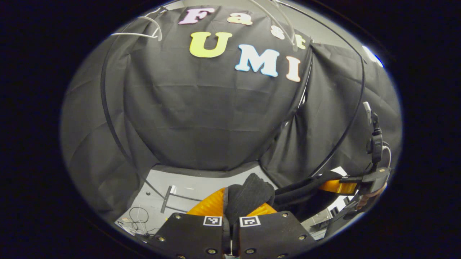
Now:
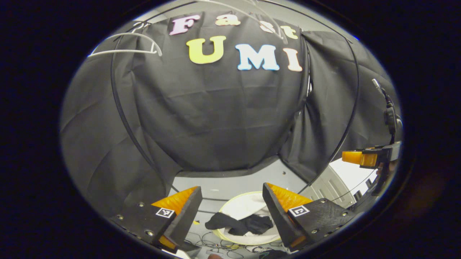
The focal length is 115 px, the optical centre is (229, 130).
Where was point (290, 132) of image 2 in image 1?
[274, 141]
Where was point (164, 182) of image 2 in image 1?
[138, 175]
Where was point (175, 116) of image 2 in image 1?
[160, 107]
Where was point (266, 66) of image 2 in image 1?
[264, 71]
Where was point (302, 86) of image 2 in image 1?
[295, 97]
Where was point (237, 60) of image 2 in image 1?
[237, 60]
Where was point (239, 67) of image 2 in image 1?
[236, 66]
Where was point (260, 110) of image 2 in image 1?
[248, 113]
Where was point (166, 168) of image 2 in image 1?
[142, 160]
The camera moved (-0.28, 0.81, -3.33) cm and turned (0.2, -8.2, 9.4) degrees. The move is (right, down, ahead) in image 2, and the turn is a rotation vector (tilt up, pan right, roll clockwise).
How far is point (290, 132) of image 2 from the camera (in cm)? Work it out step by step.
Match in image 1: (274, 141)
Lens distortion: too large to triangulate
Depth ≈ 115.0 cm
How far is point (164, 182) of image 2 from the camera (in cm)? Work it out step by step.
Match in image 1: (138, 175)
Lens distortion: too large to triangulate
Depth ≈ 91.7 cm
